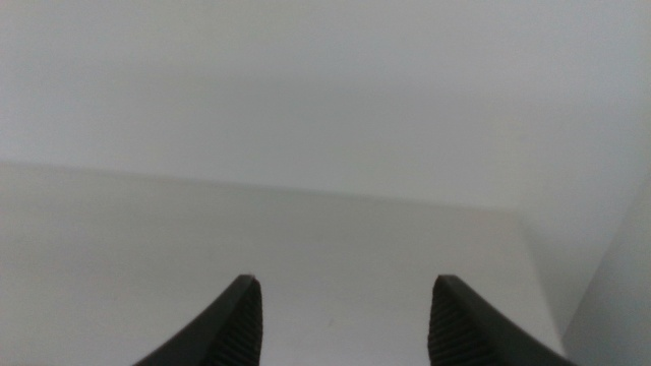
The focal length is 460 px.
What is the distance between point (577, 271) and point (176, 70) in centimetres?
63.2

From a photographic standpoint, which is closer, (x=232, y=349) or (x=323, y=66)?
(x=232, y=349)

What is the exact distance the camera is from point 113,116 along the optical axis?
629 millimetres

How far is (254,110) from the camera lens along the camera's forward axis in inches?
23.60

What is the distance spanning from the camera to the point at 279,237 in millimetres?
582

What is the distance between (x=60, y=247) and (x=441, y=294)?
0.564 meters

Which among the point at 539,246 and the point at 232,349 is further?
the point at 539,246

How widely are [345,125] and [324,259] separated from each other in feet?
0.576

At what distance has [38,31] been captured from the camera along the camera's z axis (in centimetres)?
57.8

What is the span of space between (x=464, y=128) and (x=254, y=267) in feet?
1.030

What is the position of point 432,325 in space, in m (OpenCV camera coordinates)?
(0.029, 0.036, 0.119)

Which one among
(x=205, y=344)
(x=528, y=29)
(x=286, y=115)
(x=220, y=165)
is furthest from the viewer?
(x=220, y=165)

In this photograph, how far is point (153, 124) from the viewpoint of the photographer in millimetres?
628

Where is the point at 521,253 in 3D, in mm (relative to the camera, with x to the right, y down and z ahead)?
(251, 85, 572)

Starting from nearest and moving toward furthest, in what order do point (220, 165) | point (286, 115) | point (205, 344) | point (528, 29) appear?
point (205, 344), point (528, 29), point (286, 115), point (220, 165)

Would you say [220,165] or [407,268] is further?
[220,165]

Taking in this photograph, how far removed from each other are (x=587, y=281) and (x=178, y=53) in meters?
0.662

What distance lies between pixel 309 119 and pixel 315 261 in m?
0.184

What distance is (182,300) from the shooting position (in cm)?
49.4

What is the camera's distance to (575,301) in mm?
712

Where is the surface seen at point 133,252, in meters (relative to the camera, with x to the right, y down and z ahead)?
(-0.222, 0.081, 0.554)

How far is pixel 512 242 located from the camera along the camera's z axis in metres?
0.589

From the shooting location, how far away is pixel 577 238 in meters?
0.651
